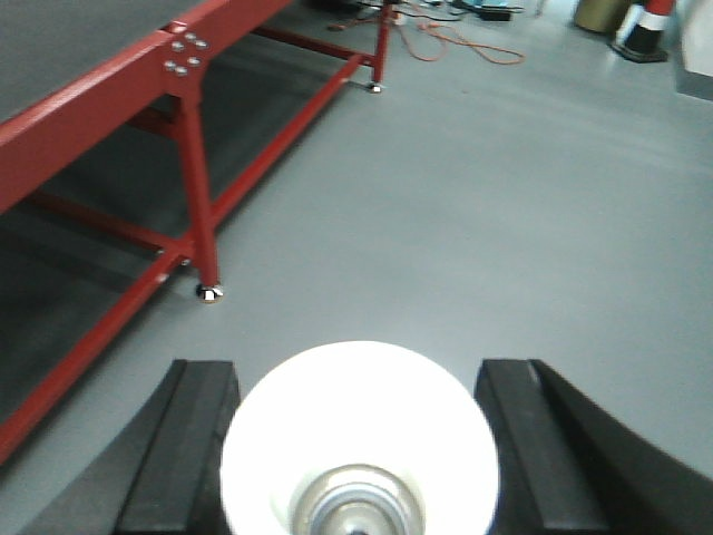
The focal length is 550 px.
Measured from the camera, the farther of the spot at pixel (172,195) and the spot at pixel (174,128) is the spot at pixel (172,195).
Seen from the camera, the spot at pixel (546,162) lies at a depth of 2.14 m.
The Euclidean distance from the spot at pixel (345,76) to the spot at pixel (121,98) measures 1.41 m.
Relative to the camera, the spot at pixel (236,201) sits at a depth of 1.64 m.
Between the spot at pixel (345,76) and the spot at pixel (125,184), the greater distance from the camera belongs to the spot at pixel (345,76).
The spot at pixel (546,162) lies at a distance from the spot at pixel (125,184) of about 1.53 m.
